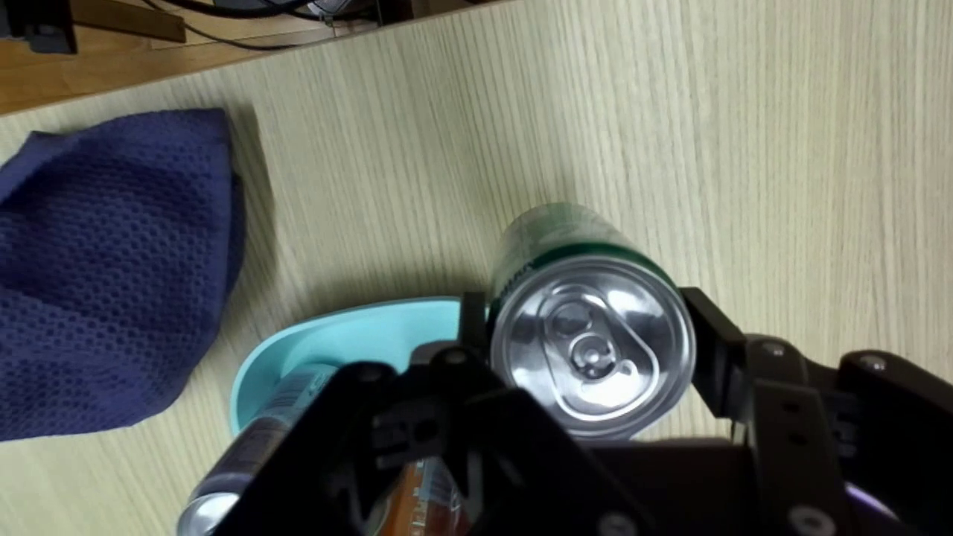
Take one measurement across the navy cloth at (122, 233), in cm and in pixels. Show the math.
True span ~ 15.5 cm
Opposite edges: (122, 117), (122, 425)
Apparent span = 425 - 117 = 308 px
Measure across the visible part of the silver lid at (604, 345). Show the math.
True span ~ 5.3 cm
Opposite edges: (524, 281), (675, 403)
Apparent span = sqrt((675 - 524)**2 + (403 - 281)**2) = 194 px
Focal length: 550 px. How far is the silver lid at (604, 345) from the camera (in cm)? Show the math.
Distance from the camera = focal length * true span / apparent span = 550 * 5.3 / 194 = 15.0 cm
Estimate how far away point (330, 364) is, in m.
0.327
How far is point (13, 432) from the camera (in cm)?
25.7
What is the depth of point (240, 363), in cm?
33.6
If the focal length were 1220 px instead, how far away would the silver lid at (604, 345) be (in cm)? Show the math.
Distance from the camera = focal length * true span / apparent span = 1220 * 5.3 / 194 = 33.3 cm
